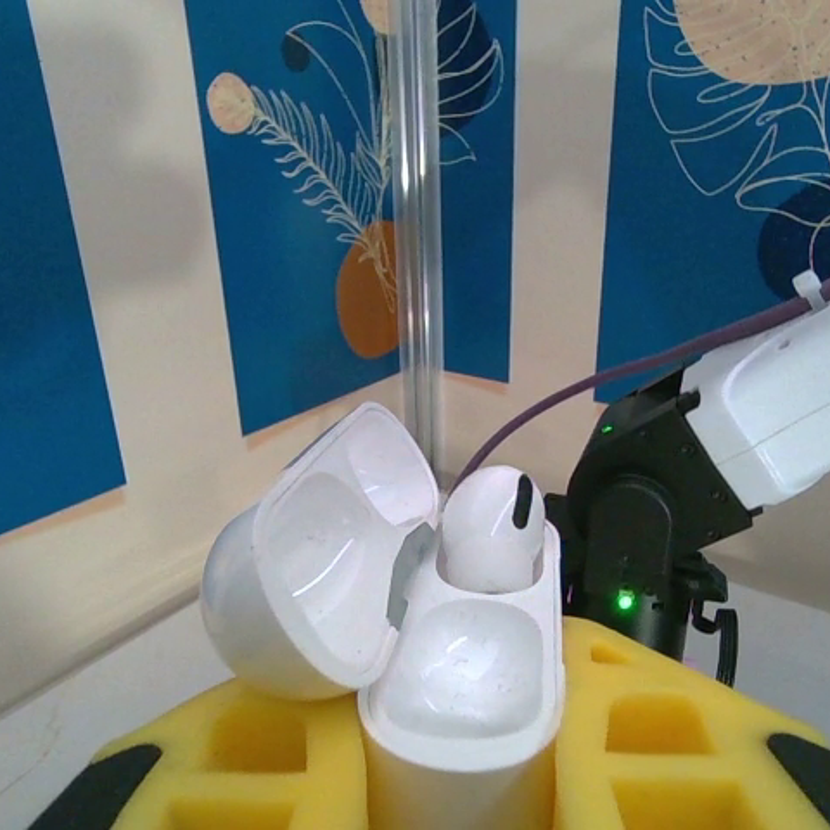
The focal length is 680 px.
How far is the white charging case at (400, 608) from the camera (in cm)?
6.5
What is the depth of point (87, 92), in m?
0.501
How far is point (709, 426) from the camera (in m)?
0.256
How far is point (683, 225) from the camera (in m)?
0.657
